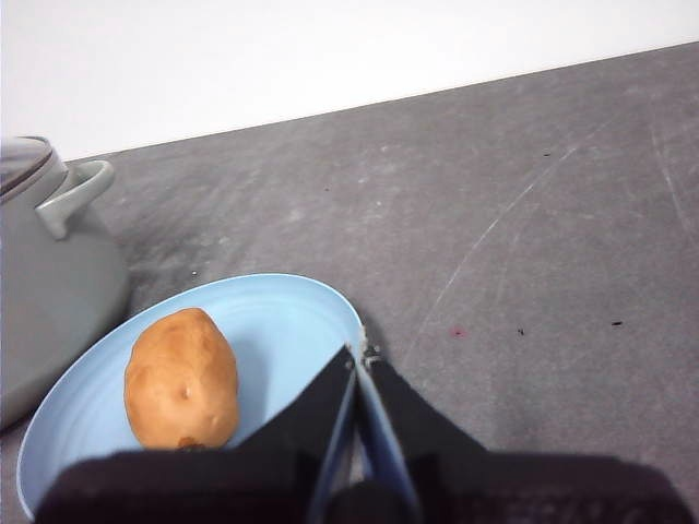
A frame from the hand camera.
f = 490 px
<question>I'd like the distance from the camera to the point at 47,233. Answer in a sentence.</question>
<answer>The distance between the lens and the point at 47,233 is 311 mm.</answer>
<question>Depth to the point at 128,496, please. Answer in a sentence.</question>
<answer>The range from the camera to the point at 128,496 is 52 mm.</answer>
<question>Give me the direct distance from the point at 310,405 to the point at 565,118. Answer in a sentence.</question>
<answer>The distance separating the point at 310,405 and the point at 565,118 is roughly 536 mm.</answer>
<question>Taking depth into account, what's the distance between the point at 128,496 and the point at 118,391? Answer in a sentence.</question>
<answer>The point at 118,391 lies at a distance from the point at 128,496 of about 305 mm.</answer>
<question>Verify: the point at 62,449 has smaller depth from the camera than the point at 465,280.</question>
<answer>yes</answer>
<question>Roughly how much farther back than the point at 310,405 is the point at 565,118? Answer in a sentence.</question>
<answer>The front-to-back separation from the point at 310,405 back to the point at 565,118 is 447 mm.</answer>
